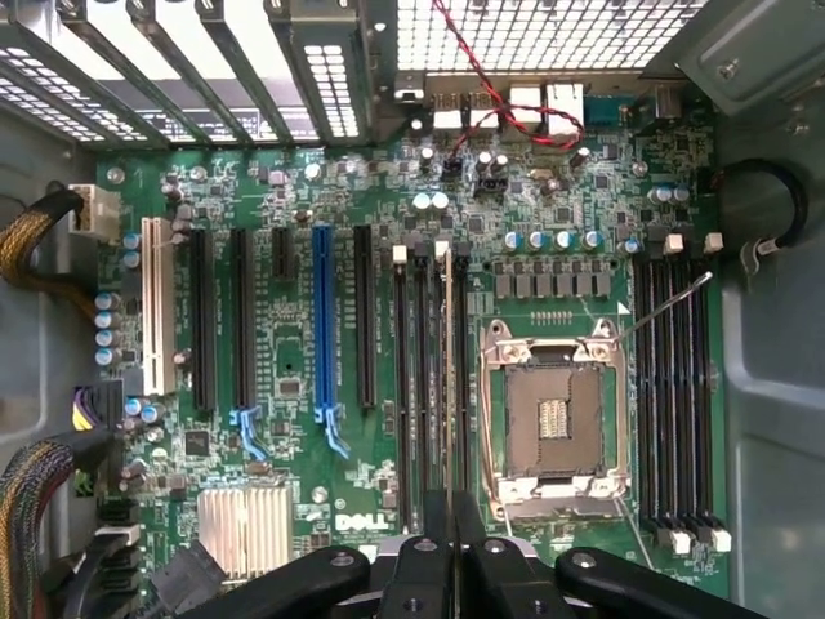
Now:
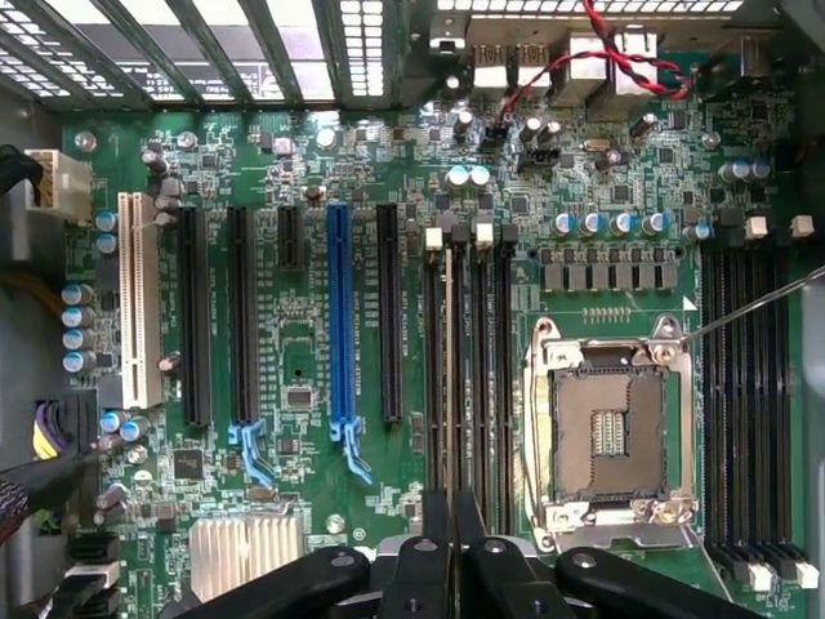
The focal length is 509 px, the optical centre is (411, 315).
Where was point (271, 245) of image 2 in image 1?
[266, 260]
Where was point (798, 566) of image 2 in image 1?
[714, 533]
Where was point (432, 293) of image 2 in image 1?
[400, 299]
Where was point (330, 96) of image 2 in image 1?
[315, 136]
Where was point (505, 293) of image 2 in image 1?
[463, 299]
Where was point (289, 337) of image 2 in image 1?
[281, 336]
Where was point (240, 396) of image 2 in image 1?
[240, 385]
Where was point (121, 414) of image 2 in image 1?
[142, 400]
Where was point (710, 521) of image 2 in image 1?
[642, 496]
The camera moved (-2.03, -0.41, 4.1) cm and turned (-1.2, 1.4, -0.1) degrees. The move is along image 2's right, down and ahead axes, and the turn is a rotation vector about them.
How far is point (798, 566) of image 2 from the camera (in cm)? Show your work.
In image 1: (714, 533)
Lens distortion: small
With the camera's turn undone = (714, 533) rotated by (1.2, -1.4, 0.1) degrees = (695, 518)
Disparity in x = 695 - 798 = -103 px
Pixels from centre = 695 - 411 = 284 px
Depth = (focal length * move right - pixels from centre * move ahead) / disparity = (509 * (-2.03) - 284 * 4.1) / (-103) = (-1033.27 - 1164.4) / (-103) = -2197.67 / (-103) = 21.3 cm
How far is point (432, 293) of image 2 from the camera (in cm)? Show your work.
In image 1: (400, 299)
Lens distortion: small
With the camera's turn undone = (400, 299) rotated by (1.2, -1.4, 0.1) degrees = (388, 288)
Disparity in x = 388 - 432 = -44 px
Pixels from centre = 388 - 411 = -23 px
Depth = (focal length * move right - pixels from centre * move ahead) / disparity = (509 * (-2.03) - (-23) * 4.1) / (-44) = (-1033.27 - (-94.3)) / (-44) = -938.97 / (-44) = 21.3 cm
